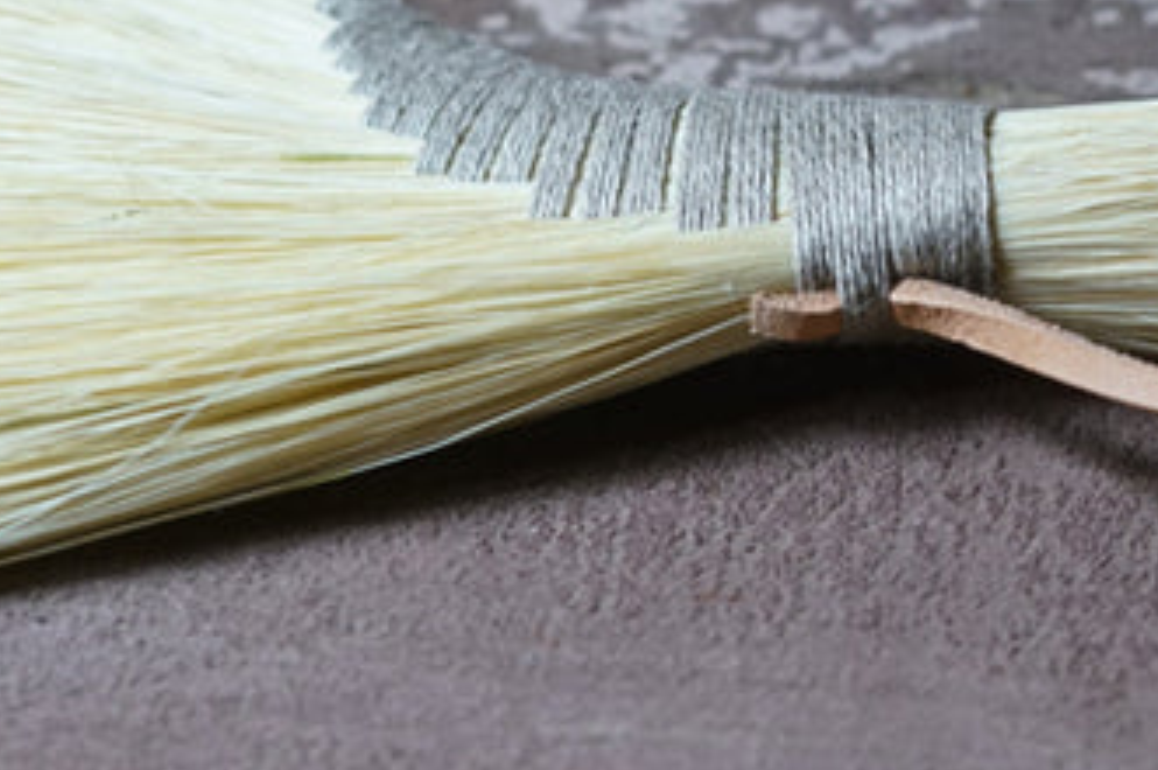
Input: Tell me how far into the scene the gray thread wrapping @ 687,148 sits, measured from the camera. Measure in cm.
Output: 39.7
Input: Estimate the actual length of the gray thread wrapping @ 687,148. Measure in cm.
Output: 6.8
